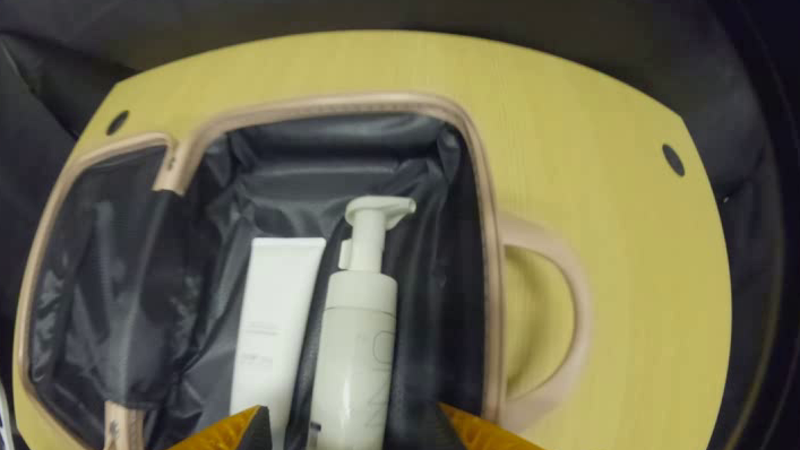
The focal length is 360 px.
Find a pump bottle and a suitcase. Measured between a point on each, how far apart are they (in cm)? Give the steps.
Pump bottle: pixel (354, 361), depth ≈ 17.6 cm
Suitcase: pixel (487, 293), depth ≈ 16.5 cm
Offset in the image plane ≈ 7.6 cm
Depth offset = 17.6 − 16.5 = 1.1 cm
Distance = √(offset in the image plane² + depth offset²) = √(7.6² + 1.1²) = 7.7 cm
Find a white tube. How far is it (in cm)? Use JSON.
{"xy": [275, 327], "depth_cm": 22.6}
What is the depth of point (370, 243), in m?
0.210
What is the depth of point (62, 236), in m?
0.297
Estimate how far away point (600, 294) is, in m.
0.237
